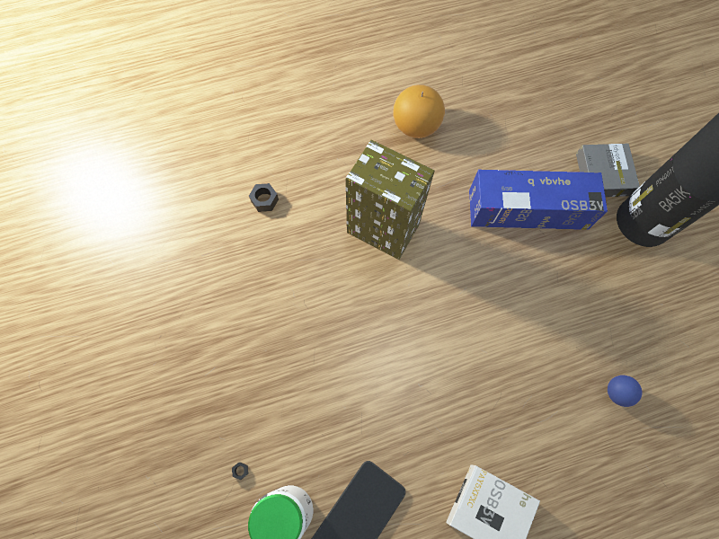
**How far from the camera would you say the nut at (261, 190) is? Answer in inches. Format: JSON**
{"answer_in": 32.4}

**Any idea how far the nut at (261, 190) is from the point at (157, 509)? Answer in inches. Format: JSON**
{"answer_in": 18.7}

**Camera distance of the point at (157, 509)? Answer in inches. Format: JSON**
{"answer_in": 26.6}

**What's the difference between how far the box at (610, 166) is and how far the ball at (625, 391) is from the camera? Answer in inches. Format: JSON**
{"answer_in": 5.2}

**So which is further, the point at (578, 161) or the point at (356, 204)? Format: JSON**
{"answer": "point at (578, 161)"}

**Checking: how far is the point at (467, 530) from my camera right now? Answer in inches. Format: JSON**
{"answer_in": 25.4}

